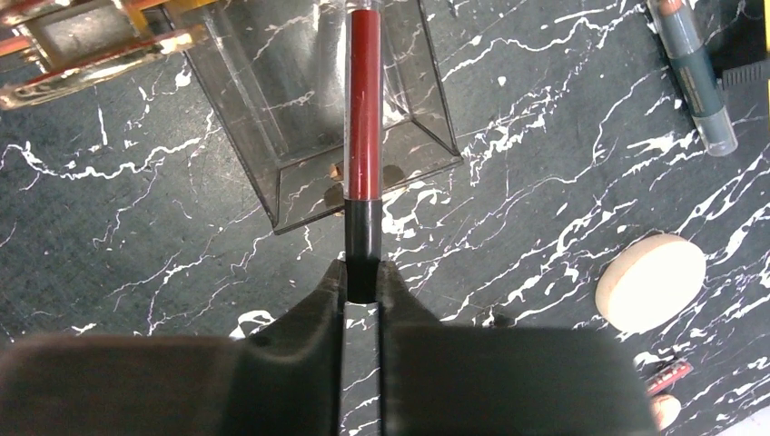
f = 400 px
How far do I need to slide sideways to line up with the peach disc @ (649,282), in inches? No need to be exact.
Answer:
8 in right
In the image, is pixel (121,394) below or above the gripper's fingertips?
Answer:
Below
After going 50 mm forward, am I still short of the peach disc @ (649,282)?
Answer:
Yes
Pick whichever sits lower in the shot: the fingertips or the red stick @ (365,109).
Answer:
The fingertips
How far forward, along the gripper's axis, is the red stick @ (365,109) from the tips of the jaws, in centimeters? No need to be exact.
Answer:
Roughly 3 cm
